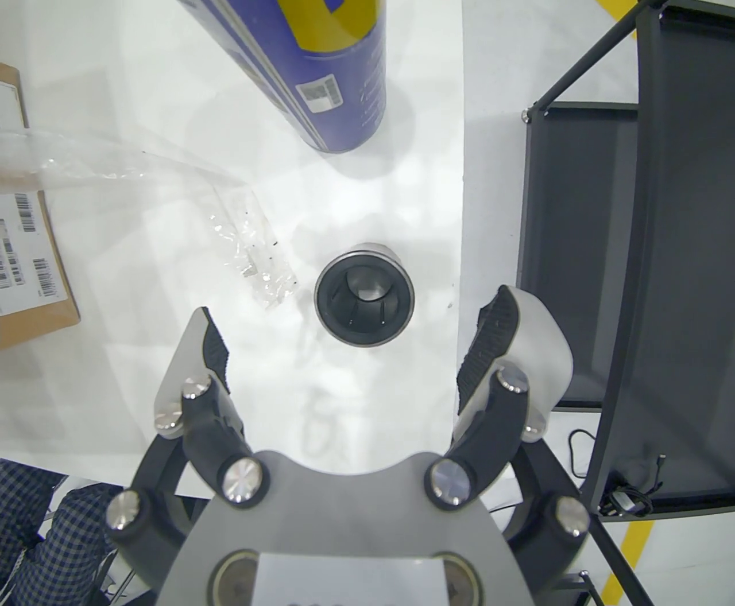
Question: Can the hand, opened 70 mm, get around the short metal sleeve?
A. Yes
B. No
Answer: A

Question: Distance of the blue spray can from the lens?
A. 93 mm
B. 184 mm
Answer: A

